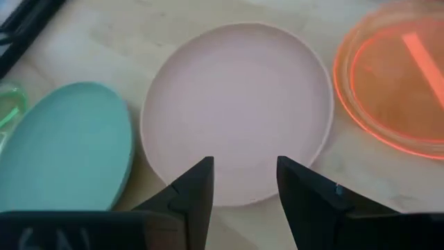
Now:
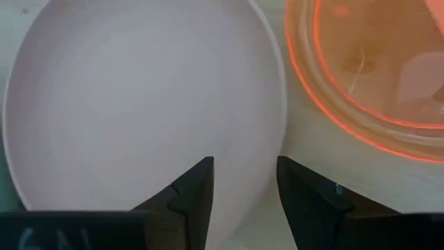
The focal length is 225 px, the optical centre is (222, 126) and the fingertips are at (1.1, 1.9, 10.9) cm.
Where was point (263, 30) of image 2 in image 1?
[321, 66]
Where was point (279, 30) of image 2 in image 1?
[330, 66]
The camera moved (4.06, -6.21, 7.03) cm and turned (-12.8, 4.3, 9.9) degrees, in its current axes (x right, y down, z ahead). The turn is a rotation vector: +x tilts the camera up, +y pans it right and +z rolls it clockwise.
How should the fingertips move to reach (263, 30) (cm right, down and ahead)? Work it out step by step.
Match in image 1: (321, 66)
Lens distortion: small
Without the rotation = (321, 66) rotated by (12.8, -4.3, -9.9) degrees = (293, -6)
Disparity in y = -6 - 30 = -36 px
Pixels from centre = -6 - 126 = -132 px
Depth = (focal length · move down - pixels from centre · move ahead) / disparity = (225 · (-6.21) - (-132) · 7.03) / (-36) = (-1397.25 - (-927.96)) / (-36) = -469.29 / (-36) = 13.0 cm
Right of the camera = (x - centre x) · depth / focal length = (263 - 222) · 13.0 / 225 = 2.4 cm
Down from the camera = (y - centre y) · depth / focal length = (30 - 126) · 13.0 / 225 = -5.5 cm
Offset = (right, down, depth) - fingertips = (2.4, -5.5, 13.0) - (1.1, 1.9, 10.9) = (1.3, -7.4, 2.1) cm
Between the fingers? no
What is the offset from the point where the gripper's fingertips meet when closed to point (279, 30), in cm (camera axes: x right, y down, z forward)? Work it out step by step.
Match in image 1: (330, 66)
Lens distortion: small
Without the rotation = (330, 66) rotated by (12.8, -4.3, -9.9) degrees = (302, -7)
Disparity in y = -7 - 30 = -37 px
Pixels from centre = -7 - 126 = -133 px
Depth = (focal length · move down - pixels from centre · move ahead) / disparity = (225 · (-6.21) - (-133) · 7.03) / (-37) = (-1397.25 - (-934.99)) / (-37) = -462.26 / (-37) = 12.5 cm
Right of the camera = (x - centre x) · depth / focal length = (279 - 222) · 12.5 / 225 = 3.2 cm
Down from the camera = (y - centre y) · depth / focal length = (30 - 126) · 12.5 / 225 = -5.3 cm
Offset = (right, down, depth) - fingertips = (3.2, -5.3, 12.5) - (1.1, 1.9, 10.9) = (2.1, -7.2, 1.6) cm
Between the fingers? no
